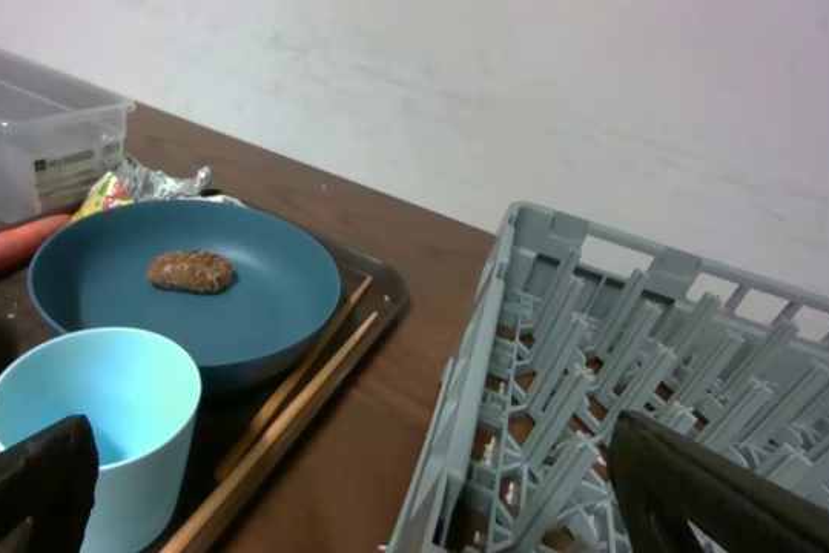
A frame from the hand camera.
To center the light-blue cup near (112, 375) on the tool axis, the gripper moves 4.5 inches left and 2.6 inches down.
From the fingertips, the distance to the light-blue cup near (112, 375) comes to 6.9 inches.
